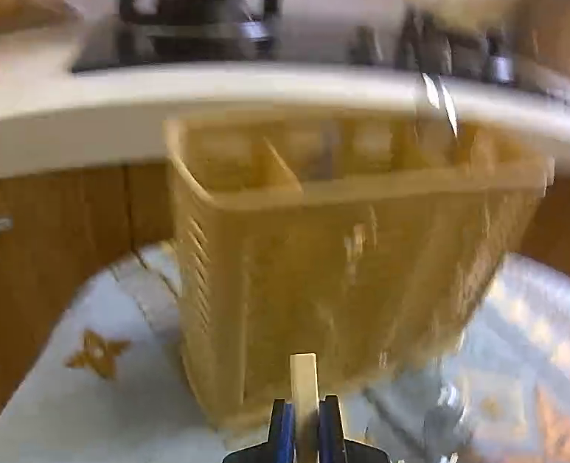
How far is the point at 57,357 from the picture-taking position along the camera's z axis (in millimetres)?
251

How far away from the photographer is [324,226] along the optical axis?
0.16 metres

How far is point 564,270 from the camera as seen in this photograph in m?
0.65

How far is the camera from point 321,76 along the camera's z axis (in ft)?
1.33

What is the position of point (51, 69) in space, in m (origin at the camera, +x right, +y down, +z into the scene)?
(-0.222, -0.163, 0.377)

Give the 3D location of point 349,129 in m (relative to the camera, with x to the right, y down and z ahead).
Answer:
(0.033, -0.054, 0.231)

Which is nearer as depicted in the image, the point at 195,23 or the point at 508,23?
the point at 195,23

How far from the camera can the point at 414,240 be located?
19.1 centimetres

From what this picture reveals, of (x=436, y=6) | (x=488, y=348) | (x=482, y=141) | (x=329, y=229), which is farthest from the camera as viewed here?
(x=436, y=6)

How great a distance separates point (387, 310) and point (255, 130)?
0.11 meters

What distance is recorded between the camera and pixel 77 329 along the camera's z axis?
27.2 centimetres

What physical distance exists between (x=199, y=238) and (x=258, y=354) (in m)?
0.07

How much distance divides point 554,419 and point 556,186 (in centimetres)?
36.6

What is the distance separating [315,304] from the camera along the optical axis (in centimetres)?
19.4

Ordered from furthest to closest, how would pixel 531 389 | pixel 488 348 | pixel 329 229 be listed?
pixel 488 348, pixel 531 389, pixel 329 229

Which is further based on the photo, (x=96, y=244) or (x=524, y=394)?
(x=96, y=244)

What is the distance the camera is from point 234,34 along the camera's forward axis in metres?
0.52

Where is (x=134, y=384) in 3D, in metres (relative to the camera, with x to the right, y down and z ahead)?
(-0.089, 0.086, 0.244)

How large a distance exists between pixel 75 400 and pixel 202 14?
18.55 inches

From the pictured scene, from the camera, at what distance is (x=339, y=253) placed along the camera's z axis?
178 millimetres

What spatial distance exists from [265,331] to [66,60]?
372mm

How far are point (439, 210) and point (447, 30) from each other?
1.961ft

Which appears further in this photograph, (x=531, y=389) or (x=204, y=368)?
(x=531, y=389)
